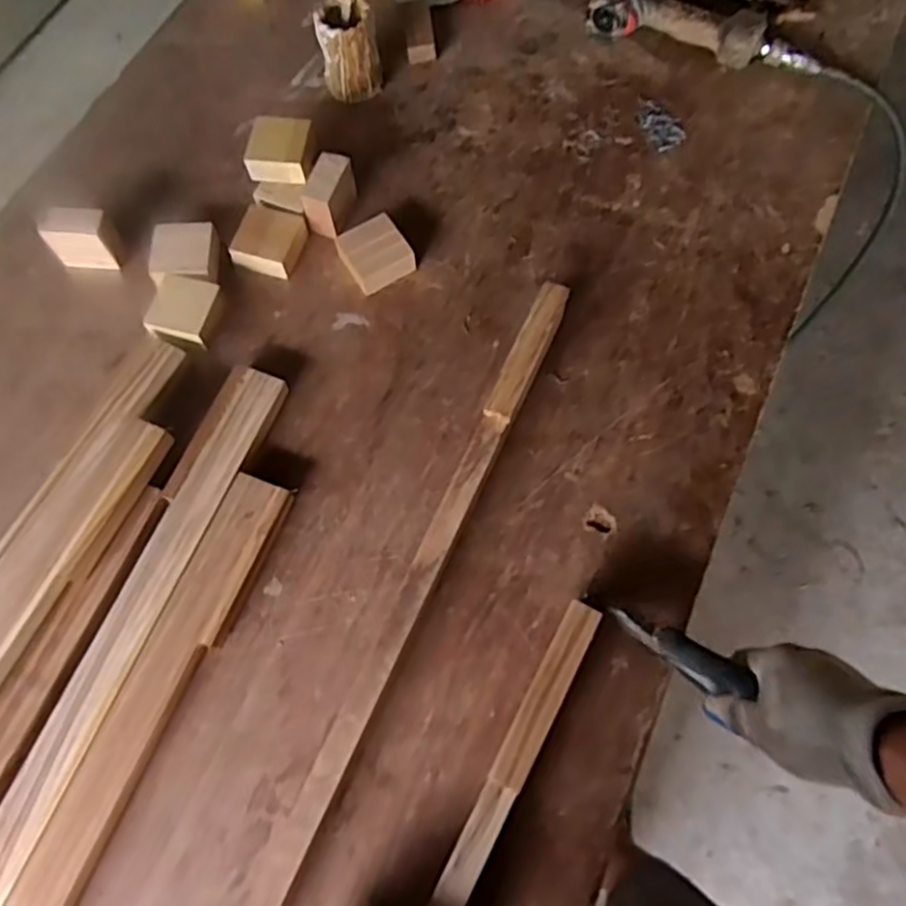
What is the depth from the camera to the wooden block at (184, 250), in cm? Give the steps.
Opposite edges: (148, 253), (220, 253)
Actual span parallel to the image plane ≈ 7.6 cm
Span in the image = 220 − 148 = 72 px
Focal length ≈ 700 px
Distance = focal length × actual span / span in the image = 700 × 7.6 / 72 = 73.9 cm
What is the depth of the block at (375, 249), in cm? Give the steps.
Opposite edges: (360, 223), (393, 283)
Actual span parallel to the image plane ≈ 7.2 cm
Span in the image = √((393 − 360)² + (283 − 223)²) = 68 px
Distance = focal length × actual span / span in the image = 700 × 7.2 / 68 = 74.1 cm
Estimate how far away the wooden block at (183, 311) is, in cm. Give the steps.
Opposite edges: (152, 297), (218, 319)
Actual span parallel to the image plane ≈ 7.1 cm
Span in the image = √((218 − 152)² + (319 − 297)²) = 70 px
Distance = focal length × actual span / span in the image = 700 × 7.1 / 70 = 71.0 cm
